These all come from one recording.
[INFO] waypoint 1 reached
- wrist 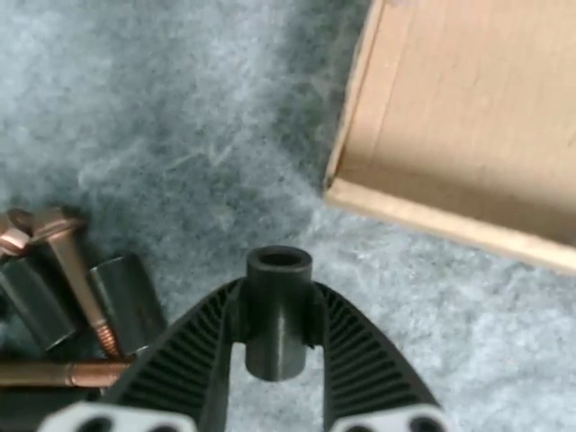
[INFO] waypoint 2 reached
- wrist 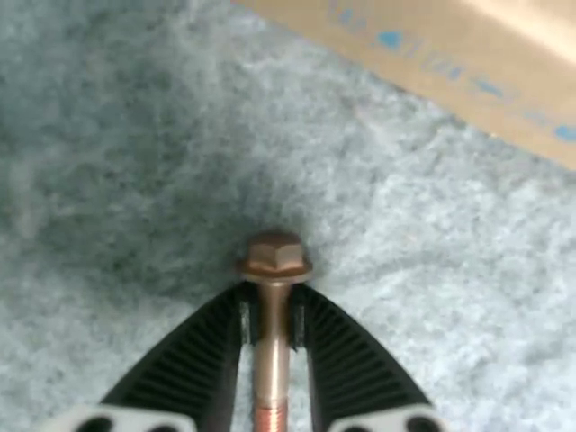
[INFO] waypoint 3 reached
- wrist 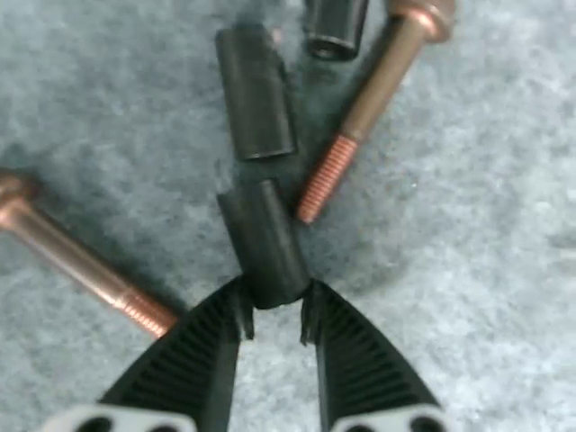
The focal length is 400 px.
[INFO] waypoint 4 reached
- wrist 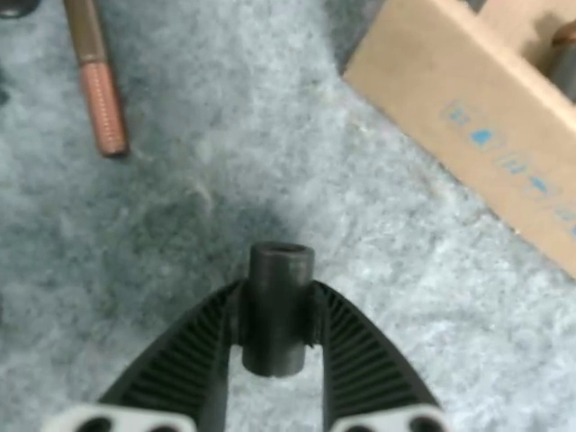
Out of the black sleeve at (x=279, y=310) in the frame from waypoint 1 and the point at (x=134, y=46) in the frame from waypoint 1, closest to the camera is the black sleeve at (x=279, y=310) in the frame from waypoint 1.
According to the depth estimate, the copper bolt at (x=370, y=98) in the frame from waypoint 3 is 112 mm from the camera.
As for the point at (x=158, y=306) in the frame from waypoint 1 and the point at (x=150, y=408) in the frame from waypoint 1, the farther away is the point at (x=158, y=306) in the frame from waypoint 1.
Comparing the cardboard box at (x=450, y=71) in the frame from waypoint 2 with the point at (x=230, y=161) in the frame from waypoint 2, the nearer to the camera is the cardboard box at (x=450, y=71) in the frame from waypoint 2.
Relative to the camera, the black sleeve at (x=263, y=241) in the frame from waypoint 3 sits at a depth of 106 mm.
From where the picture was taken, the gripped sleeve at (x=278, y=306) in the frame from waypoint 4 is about 107 mm away.
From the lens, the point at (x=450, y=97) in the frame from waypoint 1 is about 146 mm away.
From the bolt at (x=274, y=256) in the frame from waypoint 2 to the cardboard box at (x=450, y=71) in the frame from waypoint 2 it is 58 mm.
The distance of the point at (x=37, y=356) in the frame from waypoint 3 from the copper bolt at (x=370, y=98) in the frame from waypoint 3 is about 119 mm.
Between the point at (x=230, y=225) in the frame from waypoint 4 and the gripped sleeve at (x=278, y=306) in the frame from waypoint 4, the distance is 34 mm.
